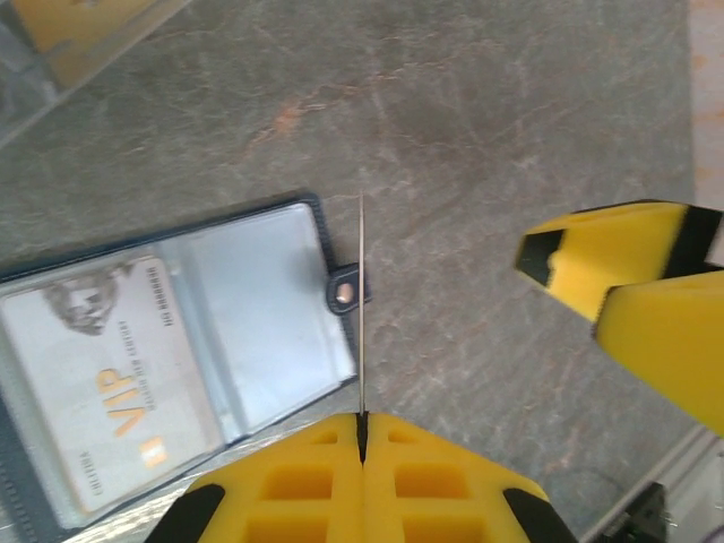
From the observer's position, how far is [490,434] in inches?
12.62

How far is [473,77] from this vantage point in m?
0.30

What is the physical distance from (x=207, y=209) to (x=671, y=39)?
1.852 ft

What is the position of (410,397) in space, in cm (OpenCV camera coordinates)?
(3.3, 7.7, 27.5)

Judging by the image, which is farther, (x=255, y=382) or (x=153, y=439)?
(x=255, y=382)

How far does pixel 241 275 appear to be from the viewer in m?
0.20

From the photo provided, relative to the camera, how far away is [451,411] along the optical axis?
297mm

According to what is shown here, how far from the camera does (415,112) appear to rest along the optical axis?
10.75 inches

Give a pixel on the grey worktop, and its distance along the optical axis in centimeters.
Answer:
(509, 113), 32.8 centimeters

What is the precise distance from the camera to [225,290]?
0.649 ft

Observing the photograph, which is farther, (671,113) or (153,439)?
(671,113)

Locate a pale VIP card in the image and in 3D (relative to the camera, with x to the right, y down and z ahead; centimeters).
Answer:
[113, 385], at (-9.4, 4.4, 17.2)

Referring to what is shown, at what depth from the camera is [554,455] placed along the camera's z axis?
372mm

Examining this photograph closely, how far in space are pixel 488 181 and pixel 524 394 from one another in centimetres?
16.6

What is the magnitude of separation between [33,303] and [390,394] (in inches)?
7.25

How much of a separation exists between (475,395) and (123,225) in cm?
24.4

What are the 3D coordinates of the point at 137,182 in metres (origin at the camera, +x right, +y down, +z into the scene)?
(-0.091, -0.037, 0.184)

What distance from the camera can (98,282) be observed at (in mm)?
173

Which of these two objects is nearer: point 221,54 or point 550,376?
point 221,54
